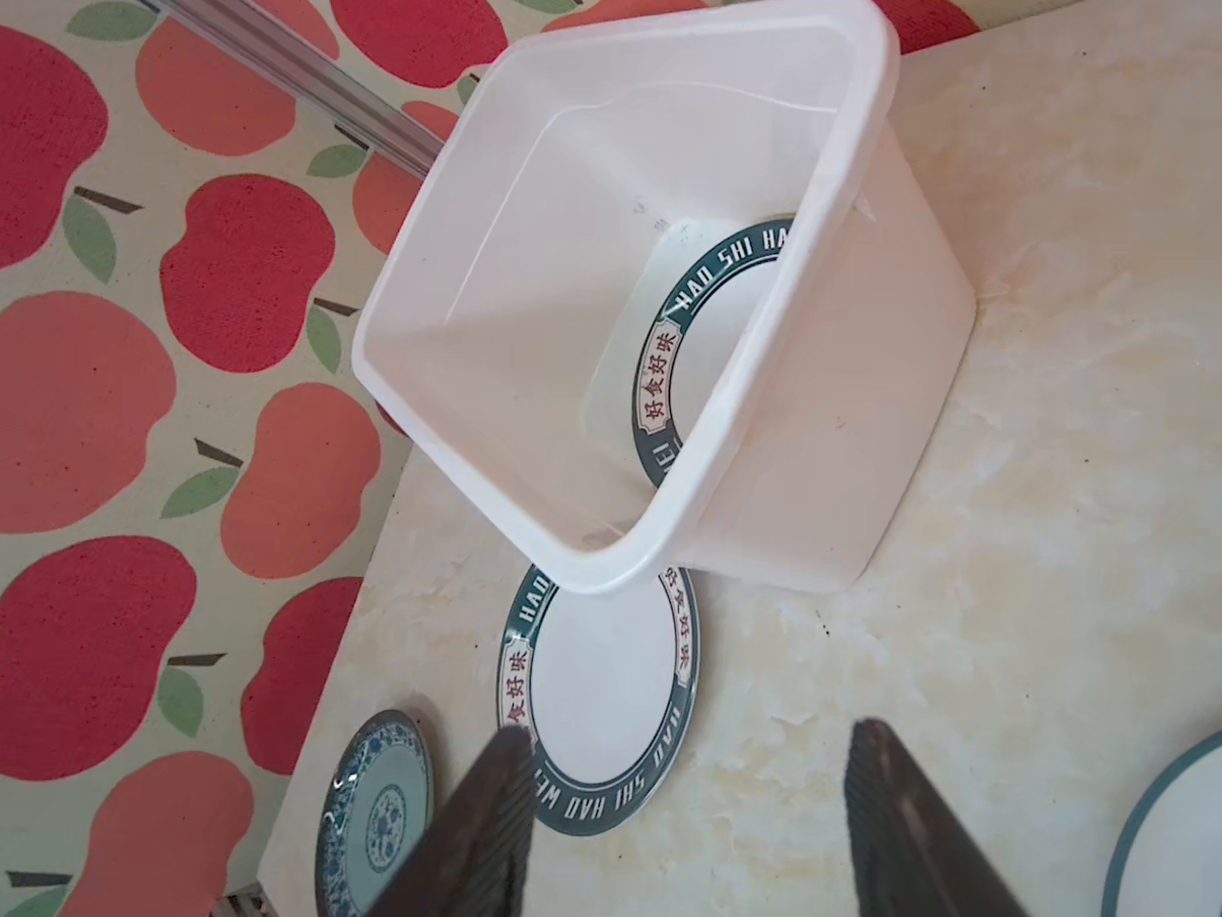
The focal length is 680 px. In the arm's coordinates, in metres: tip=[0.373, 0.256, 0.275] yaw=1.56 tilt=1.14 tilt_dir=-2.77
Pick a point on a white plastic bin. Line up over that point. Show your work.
White plastic bin: at (647, 133)
Spot straight below the gripper: (1096, 785)
Offset right in the image ≈ -0.145 m
Offset up in the image ≈ 0.347 m
Image right, in the arm's axes = (cos(yaw), sin(yaw)) = (cos(1.56), sin(1.56)) = (0.011, 1.000)
Image up, in the arm's axes = (-sin(yaw), cos(yaw)) = (-1.000, 0.011)
Move = offset right * image right + offset up * image up = -0.145 * (0.011, 1.000) + 0.347 * (-1.000, 0.011) = (-0.349, -0.141) m
Target = tip + move = (0.373, 0.256) + (-0.349, -0.141) = (0.024, 0.115) m
Distance to move = sqrt((-0.349)^2 + (-0.141)^2) = 0.376 m
Lined up to begin with (within 0.02 m)? 0.376 >= 0.02, so no
